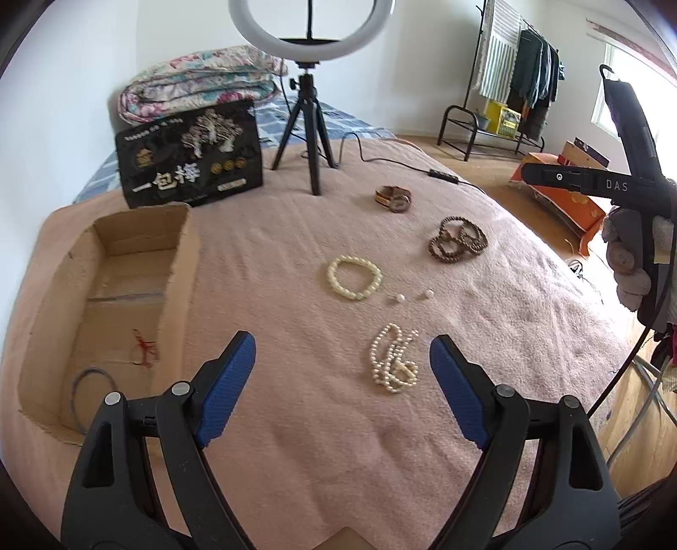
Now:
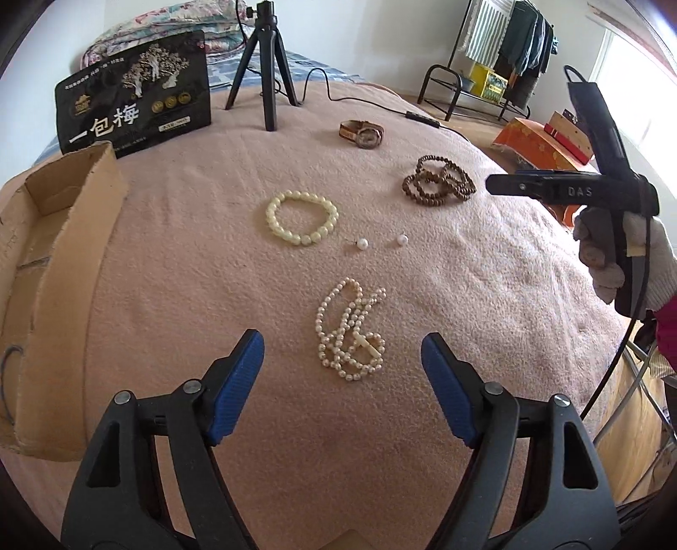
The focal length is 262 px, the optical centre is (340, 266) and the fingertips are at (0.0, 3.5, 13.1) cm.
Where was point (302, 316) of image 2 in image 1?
[360, 351]
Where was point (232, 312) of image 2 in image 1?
[310, 348]
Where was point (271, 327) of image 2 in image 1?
[340, 358]
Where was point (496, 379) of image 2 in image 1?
[506, 384]
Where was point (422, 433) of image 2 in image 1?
[443, 430]
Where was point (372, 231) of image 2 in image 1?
[406, 287]
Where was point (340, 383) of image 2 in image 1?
[388, 395]
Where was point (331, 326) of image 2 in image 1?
[381, 357]
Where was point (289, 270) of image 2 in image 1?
[349, 319]
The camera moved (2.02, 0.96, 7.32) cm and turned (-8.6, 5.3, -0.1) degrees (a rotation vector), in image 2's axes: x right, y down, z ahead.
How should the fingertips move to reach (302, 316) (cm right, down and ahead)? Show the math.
In image 1: (360, 351)
Lens distortion: too large to triangulate
Estimated depth ~ 15.8 cm
Right of the camera = (x - centre x) * depth / focal length = (302 - 340) * 15.8 / 262 = -2.3 cm
Down from the camera = (y - centre y) * depth / focal length = (316 - 266) * 15.8 / 262 = 3.0 cm
From the fingertips = (right, down, depth) - fingertips = (-2.3, 3.0, 15.8) - (0.0, 3.5, 13.1) = (-2.3, -0.5, 2.7) cm
Is that point where the fingertips would close? no
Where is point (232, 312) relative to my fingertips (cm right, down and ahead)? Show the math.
In image 1: (310, 348)
Lens distortion: too large to triangulate
Estimated depth ~ 15.0 cm
Right of the camera ~ -6.7 cm
Down from the camera ~ 2.8 cm
From the fingertips = (right, down, depth) - fingertips = (-6.7, 2.8, 15.0) - (0.0, 3.5, 13.1) = (-6.7, -0.7, 1.9) cm
Is that point where the fingertips would close? no
